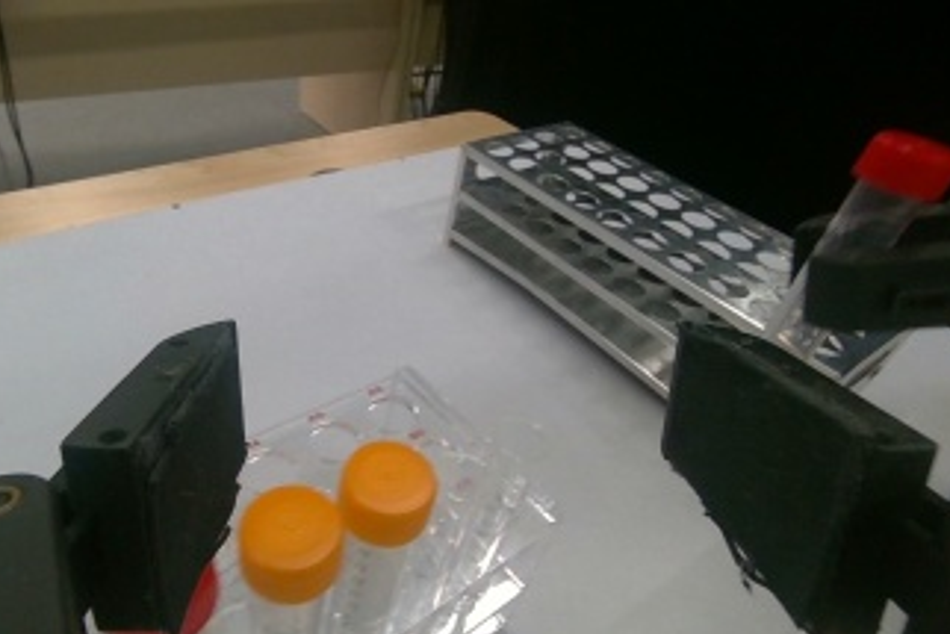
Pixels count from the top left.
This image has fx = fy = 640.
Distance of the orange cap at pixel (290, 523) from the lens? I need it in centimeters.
The orange cap at pixel (290, 523) is at a depth of 12.3 centimeters.
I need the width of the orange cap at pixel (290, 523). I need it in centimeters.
To grasp the orange cap at pixel (290, 523), the gripper must open about 1.9 centimeters.
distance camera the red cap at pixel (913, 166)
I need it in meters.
Along the camera's viewing axis, the red cap at pixel (913, 166) is 0.158 meters out.
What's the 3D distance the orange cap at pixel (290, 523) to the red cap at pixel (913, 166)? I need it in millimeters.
A straight line from the orange cap at pixel (290, 523) to the red cap at pixel (913, 166) would be 173 millimeters long.
